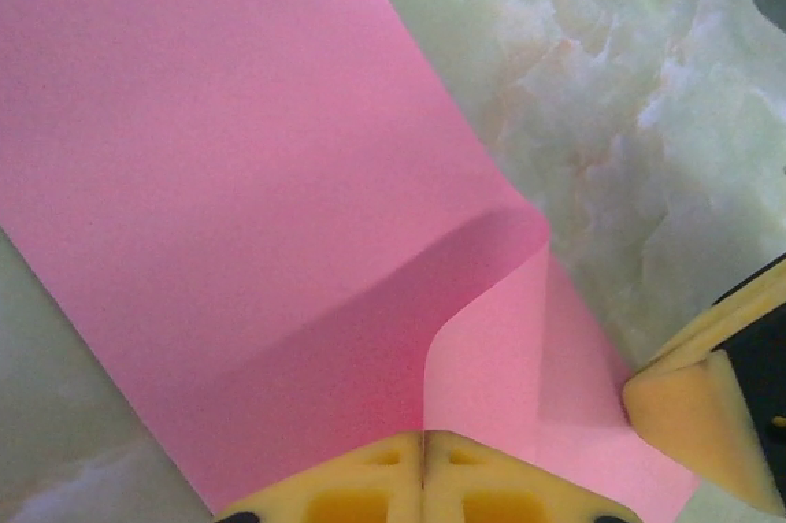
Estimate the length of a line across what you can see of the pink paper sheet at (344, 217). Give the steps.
True size ≈ 9.7 cm
Edges: (112, 377), (470, 131)
Apparent size = √((470 − 112)² + (377 − 131)²) = 434 px
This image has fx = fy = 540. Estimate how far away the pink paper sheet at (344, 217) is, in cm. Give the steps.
Distance from the camera = focal length × true size / apparent size = 540 × 9.7 / 434 = 12.1 cm
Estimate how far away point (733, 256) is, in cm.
17.4
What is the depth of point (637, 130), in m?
0.167
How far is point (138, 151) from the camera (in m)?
0.106
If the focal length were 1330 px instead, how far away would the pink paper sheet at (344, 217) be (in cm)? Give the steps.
Distance from the camera = focal length × true size / apparent size = 1330 × 9.7 / 434 = 29.7 cm
